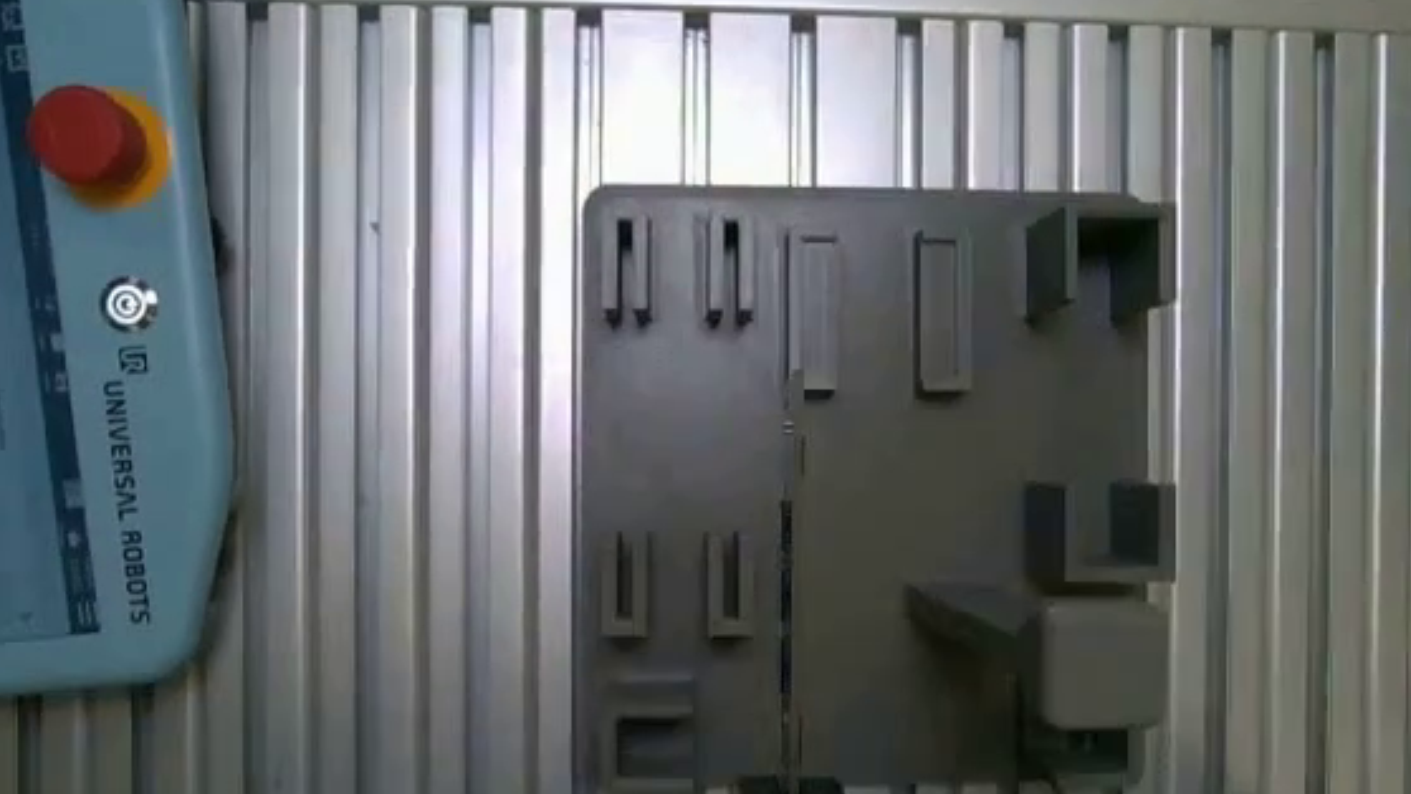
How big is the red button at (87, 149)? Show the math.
Real span ~ 2.9 cm
Endpoints: (87, 87), (87, 185)
Apparent span = 185 - 87 = 98 px
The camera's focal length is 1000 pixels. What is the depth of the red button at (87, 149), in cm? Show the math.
Distance from the camera = focal length * real span / apparent span = 1000 * 2.9 / 98 = 29.6 cm
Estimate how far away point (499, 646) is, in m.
0.362
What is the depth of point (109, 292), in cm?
31.6
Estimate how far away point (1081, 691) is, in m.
0.225
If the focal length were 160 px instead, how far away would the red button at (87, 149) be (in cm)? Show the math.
Distance from the camera = focal length * real span / apparent span = 160 * 2.9 / 98 = 4.7 cm
